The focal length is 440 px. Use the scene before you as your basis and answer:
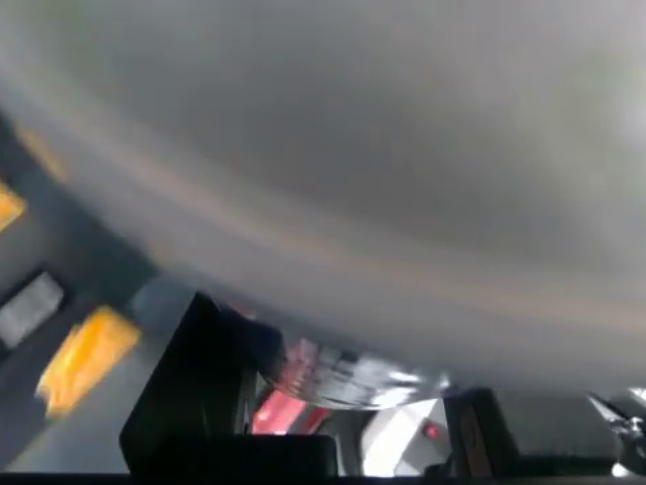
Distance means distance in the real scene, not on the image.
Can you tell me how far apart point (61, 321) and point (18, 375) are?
0.035m

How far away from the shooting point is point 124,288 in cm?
34.0

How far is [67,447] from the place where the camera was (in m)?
0.291

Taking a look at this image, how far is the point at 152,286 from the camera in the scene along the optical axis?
1.129 feet

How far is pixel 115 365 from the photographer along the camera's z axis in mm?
314

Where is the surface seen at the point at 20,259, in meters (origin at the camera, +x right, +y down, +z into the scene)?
(-0.241, 0.013, 0.342)

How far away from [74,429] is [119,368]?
0.157 ft

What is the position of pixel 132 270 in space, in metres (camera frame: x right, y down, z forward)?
(-0.152, 0.022, 0.348)

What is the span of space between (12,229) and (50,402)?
6.46 inches

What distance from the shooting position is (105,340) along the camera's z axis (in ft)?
0.910

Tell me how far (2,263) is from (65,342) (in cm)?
15.3

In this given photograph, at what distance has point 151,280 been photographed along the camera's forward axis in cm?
34.6

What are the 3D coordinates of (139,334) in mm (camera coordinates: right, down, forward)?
(-137, 69, 322)

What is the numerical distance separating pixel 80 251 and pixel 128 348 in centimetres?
9.5

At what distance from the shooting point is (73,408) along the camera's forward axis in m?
0.301

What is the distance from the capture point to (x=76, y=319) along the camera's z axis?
237 millimetres

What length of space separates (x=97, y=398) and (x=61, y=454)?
41 mm

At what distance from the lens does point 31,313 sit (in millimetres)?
222
